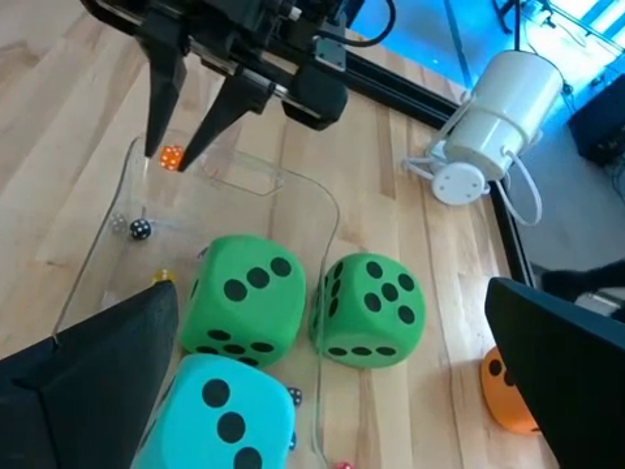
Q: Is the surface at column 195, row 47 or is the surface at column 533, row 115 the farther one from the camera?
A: the surface at column 533, row 115
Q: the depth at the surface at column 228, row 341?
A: 0.299 m
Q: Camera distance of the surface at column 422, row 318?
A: 0.366 m
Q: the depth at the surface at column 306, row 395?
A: 0.366 m
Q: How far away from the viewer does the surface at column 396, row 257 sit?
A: 0.509 m
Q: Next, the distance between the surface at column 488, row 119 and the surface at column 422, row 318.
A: 0.326 m
